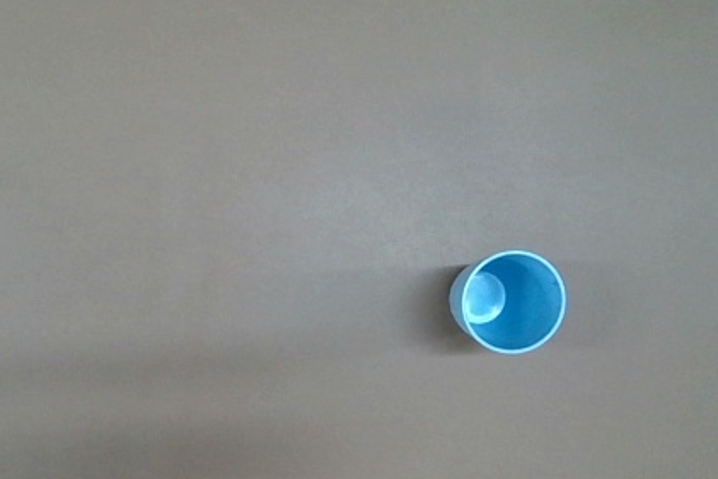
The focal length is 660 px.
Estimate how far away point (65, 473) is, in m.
0.63
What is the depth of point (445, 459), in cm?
62.1
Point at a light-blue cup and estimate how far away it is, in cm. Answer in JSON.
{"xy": [507, 299], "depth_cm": 59.9}
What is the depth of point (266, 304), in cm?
61.5
